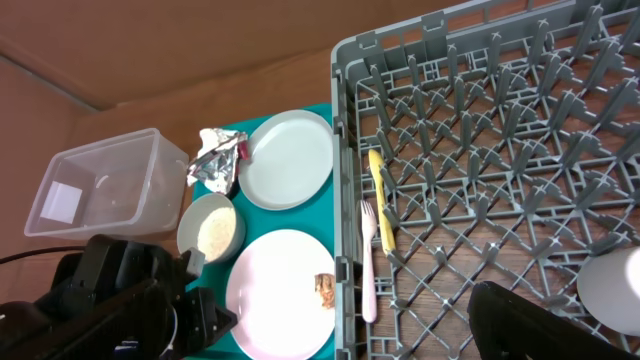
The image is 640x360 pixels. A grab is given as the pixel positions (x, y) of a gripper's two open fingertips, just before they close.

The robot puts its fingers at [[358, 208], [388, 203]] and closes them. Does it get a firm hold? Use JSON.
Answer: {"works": false, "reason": "slips"}

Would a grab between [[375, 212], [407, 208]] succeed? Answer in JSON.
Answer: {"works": true}

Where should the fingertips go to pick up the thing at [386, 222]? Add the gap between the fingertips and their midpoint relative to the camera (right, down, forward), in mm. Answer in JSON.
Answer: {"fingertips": [[375, 220], [396, 199]], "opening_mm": 39, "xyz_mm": [90, 42, 423]}

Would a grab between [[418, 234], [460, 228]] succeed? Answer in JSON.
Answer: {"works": false, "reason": "misses"}

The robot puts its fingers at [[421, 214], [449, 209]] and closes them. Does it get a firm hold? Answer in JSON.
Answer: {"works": true}

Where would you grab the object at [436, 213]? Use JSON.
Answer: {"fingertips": [[421, 214], [449, 210]]}

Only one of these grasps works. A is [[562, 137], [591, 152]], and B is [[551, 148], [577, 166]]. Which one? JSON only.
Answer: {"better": "A", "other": "slips"}

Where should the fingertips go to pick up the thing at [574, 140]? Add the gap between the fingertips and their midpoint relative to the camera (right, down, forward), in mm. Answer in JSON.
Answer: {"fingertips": [[557, 156], [597, 136]], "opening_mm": 46, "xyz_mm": [296, -36, 366]}

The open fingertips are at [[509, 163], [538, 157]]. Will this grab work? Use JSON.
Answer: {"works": true}

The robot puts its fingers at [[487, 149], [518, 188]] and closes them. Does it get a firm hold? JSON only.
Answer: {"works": false, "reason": "misses"}

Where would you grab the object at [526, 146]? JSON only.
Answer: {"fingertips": [[506, 172], [540, 144]]}

